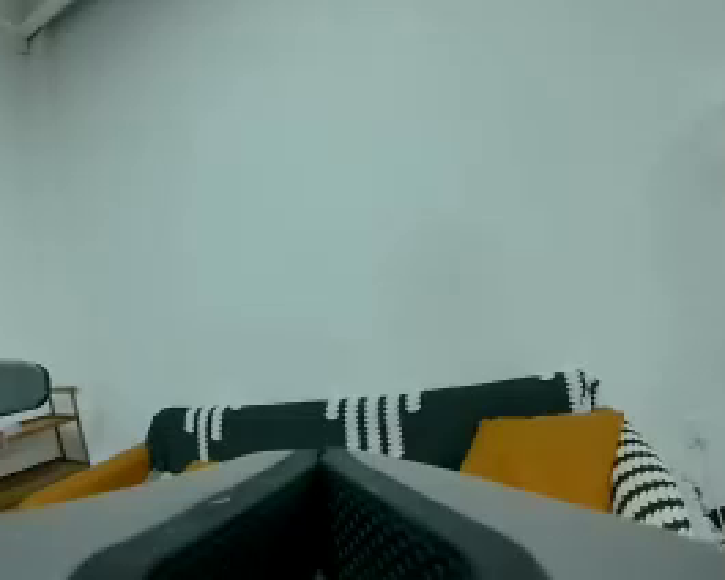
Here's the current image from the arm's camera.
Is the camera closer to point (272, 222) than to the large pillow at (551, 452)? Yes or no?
no
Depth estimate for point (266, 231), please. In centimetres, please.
141.1 centimetres
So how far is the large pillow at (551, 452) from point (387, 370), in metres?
0.564 metres
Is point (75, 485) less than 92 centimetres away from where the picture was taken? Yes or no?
no
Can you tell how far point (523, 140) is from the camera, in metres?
1.159 metres
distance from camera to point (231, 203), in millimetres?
1445 millimetres
